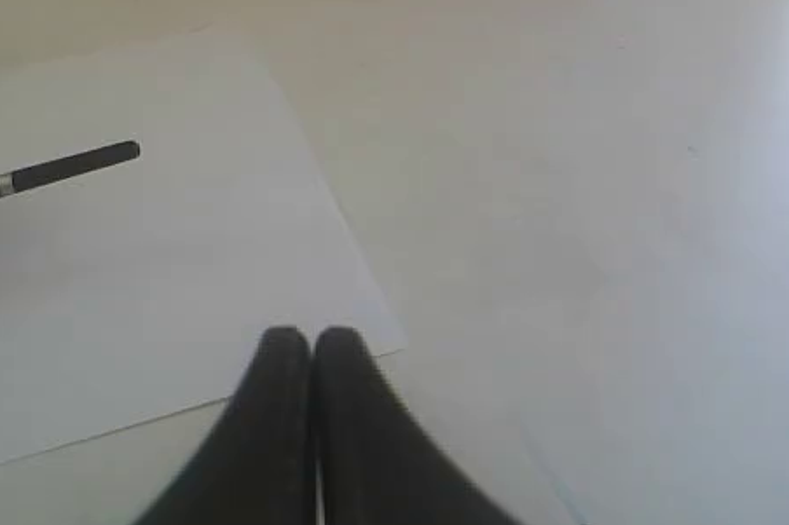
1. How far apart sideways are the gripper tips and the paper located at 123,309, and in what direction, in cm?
Left by 7 cm.
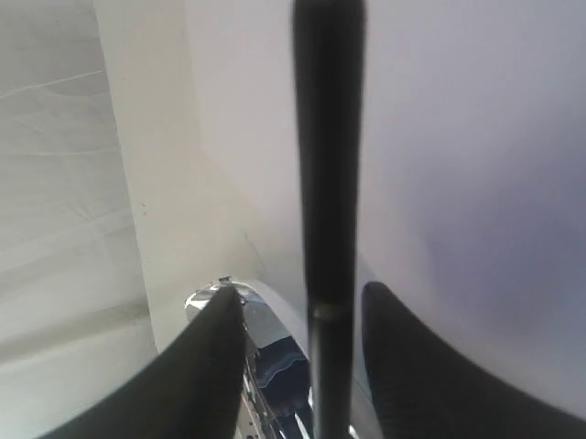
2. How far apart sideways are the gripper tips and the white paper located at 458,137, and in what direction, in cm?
Right by 4 cm.
